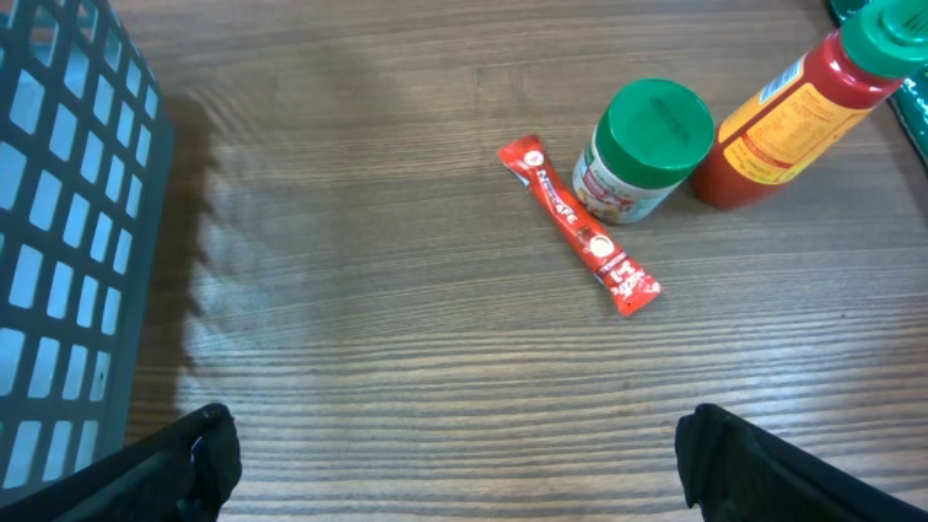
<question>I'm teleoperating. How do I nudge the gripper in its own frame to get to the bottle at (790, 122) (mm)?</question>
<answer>190 mm right, 26 mm up and 209 mm forward, relative to the hand.</answer>
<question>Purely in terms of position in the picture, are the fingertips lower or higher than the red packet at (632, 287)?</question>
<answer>The fingertips are lower in the picture.</answer>
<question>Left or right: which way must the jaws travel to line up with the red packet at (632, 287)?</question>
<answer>That's right.</answer>
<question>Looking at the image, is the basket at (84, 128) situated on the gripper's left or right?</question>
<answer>Left!</answer>
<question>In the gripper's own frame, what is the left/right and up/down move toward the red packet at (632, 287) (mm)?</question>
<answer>Aligning the claw with the red packet at (632, 287) in gripper coordinates takes 116 mm right and 86 mm down.</answer>
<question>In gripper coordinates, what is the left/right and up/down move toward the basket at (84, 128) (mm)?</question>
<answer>To center the basket at (84, 128) on the tool axis, the gripper moves 197 mm left and 28 mm up.</answer>
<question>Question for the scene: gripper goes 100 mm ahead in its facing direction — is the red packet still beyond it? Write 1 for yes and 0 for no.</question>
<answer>1</answer>
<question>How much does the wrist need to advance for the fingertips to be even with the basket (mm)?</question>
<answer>I'd say 176 mm.</answer>
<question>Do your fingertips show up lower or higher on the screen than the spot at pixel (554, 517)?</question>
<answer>In the frame, the fingertips appear higher than the spot at pixel (554, 517).</answer>
